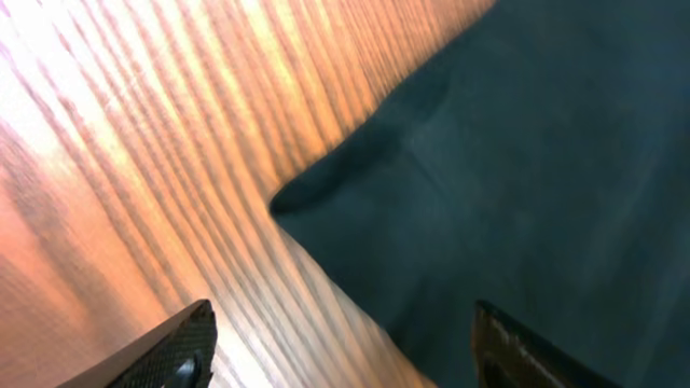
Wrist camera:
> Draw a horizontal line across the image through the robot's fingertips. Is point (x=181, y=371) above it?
No.
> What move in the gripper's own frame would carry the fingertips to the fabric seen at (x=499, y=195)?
My fingers reach the fabric once I move 7.1 cm to the right, 0.1 cm up and 7.3 cm forward.
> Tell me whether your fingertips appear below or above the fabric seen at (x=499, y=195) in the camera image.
The fingertips appear below the fabric seen at (x=499, y=195) in the camera image.
